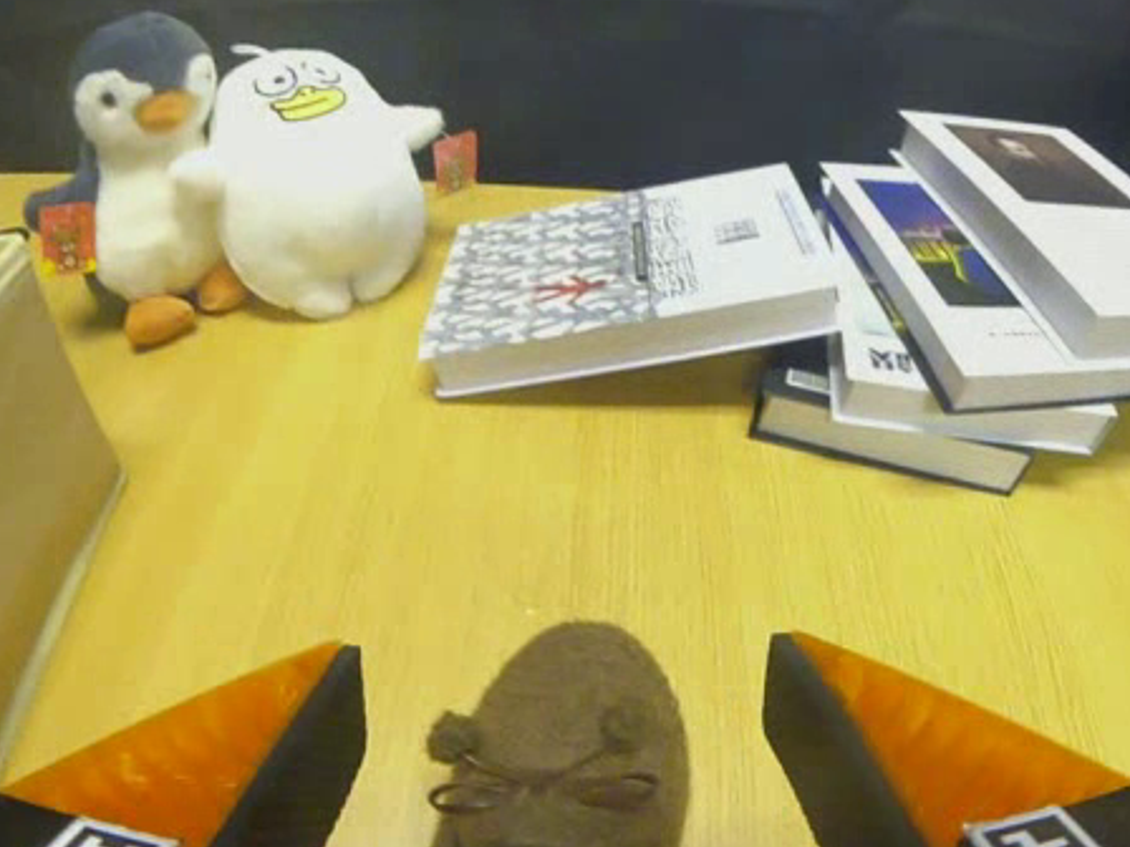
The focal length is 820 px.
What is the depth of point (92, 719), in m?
0.280
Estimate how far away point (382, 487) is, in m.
0.412
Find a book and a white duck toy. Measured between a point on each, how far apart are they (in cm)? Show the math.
Book: at (669, 273), depth ≈ 46.0 cm
White duck toy: at (308, 160), depth ≈ 47.6 cm
Gap in the image plane ≈ 23.2 cm
Depth gap = 47.6 - 46.0 = 1.6 cm
Straight-line distance = sqrt(gap in the image plane^2 + depth gap^2) = sqrt(23.2^2 + 1.6^2) = 23.3 cm
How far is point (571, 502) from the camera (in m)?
0.405
